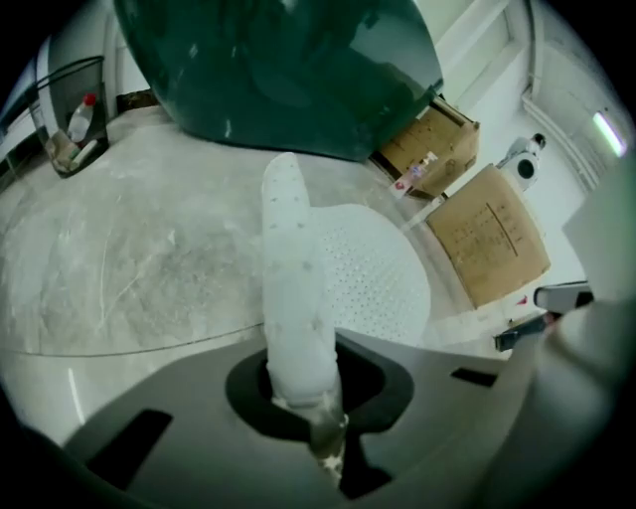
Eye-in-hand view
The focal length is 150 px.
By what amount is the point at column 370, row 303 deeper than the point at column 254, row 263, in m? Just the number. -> 0.054
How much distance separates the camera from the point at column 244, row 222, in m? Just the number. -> 0.232
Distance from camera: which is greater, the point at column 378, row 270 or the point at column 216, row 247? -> point at column 378, row 270
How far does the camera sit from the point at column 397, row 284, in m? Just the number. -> 0.322
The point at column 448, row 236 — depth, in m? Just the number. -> 0.602
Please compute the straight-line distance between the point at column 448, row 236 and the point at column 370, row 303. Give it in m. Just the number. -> 0.675
